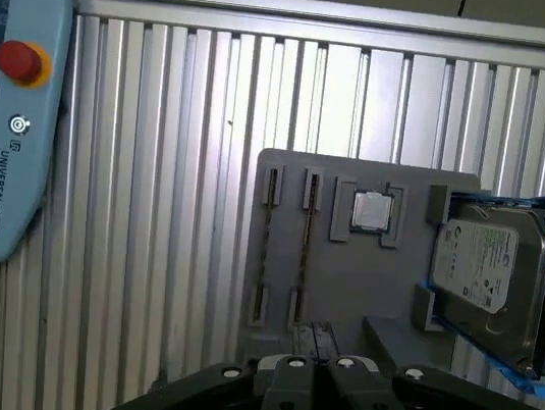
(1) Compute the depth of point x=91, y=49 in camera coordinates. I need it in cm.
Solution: 37.2 cm or so.
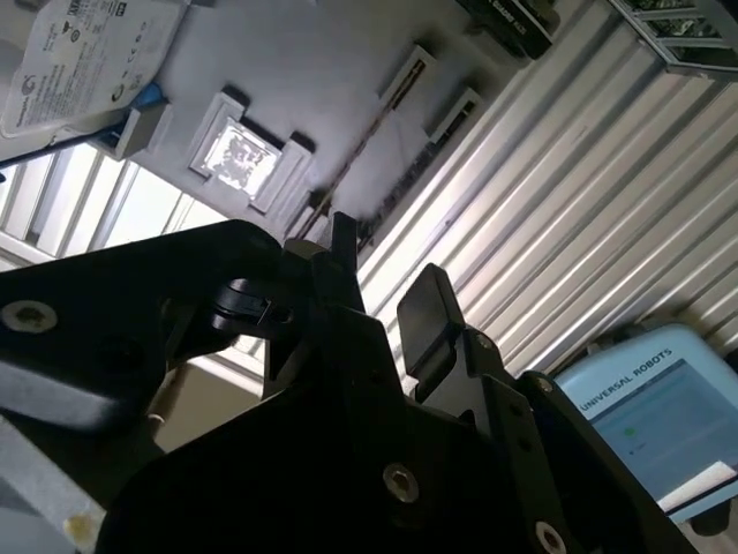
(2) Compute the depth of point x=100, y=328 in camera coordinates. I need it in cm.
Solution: 6.9 cm or so.
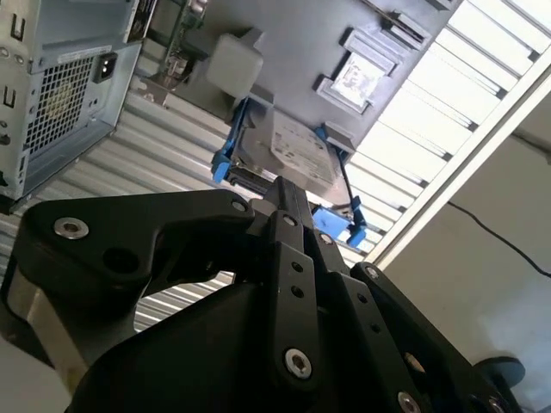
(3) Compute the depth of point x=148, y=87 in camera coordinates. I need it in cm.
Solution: 22.3 cm or so.
